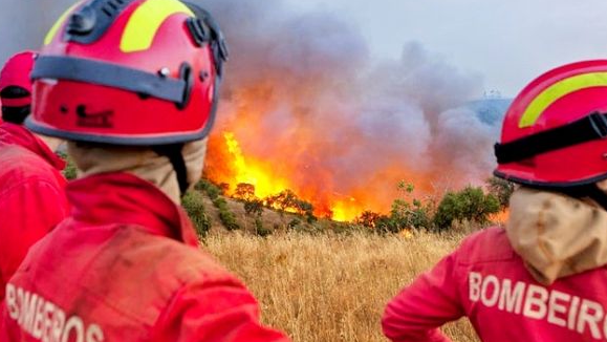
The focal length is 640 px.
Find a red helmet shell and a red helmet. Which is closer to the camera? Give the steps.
Red helmet shell: pixel (133, 49), depth: about 84.2 cm
Red helmet: pixel (590, 121), depth: about 96.5 cm
Compare the depths: 84.2 < 96.5
Closer to the camera: red helmet shell
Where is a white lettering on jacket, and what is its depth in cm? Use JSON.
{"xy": [560, 310], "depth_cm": 93.1}
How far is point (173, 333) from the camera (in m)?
0.689
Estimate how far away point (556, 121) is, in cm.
100.5
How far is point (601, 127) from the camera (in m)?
0.958
